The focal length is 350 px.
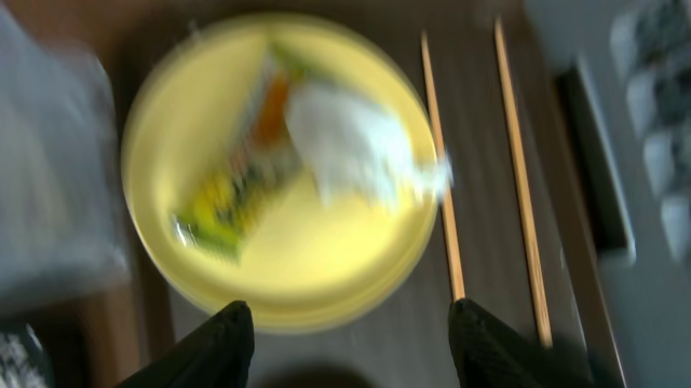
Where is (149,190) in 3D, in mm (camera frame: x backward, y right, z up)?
(-198, -113, 3)

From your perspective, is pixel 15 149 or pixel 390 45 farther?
pixel 390 45

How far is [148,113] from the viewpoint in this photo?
0.649ft

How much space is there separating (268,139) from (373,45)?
4.22 inches

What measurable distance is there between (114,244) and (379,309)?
0.529 feet

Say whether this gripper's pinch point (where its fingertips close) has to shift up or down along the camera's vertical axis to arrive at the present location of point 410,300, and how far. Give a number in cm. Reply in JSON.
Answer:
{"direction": "down", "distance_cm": 3.6}

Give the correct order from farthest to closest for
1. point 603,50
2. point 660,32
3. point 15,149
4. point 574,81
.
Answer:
point 574,81, point 603,50, point 660,32, point 15,149

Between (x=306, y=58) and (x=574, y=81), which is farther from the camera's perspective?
(x=574, y=81)

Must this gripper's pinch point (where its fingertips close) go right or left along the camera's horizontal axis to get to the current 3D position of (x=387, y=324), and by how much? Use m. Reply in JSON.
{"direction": "right", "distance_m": 0.026}

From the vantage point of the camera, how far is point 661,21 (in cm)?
20.5

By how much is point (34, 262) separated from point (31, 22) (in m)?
0.143

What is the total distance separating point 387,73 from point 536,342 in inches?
8.31

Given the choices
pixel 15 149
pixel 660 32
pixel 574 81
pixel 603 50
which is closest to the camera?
pixel 15 149

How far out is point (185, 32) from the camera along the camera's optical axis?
0.733 feet

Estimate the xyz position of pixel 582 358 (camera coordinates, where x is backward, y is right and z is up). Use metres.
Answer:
(-0.245, 0.166, -0.116)

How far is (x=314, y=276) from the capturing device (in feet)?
0.718

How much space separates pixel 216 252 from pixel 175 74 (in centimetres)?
10.8

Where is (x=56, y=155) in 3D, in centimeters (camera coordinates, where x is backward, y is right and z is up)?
(-18.7, -15.8, 2.1)

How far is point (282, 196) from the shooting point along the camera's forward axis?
0.223 metres

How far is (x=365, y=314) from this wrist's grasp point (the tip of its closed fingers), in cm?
13.6

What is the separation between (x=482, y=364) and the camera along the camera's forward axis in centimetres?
6.6

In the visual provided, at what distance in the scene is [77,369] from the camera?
0.183m

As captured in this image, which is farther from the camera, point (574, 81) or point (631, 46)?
point (574, 81)

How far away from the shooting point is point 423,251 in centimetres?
23.7

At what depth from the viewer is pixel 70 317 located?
0.624ft

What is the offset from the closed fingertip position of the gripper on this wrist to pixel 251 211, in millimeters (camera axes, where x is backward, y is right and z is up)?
(-113, -57, 24)

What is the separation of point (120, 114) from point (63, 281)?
10.0cm
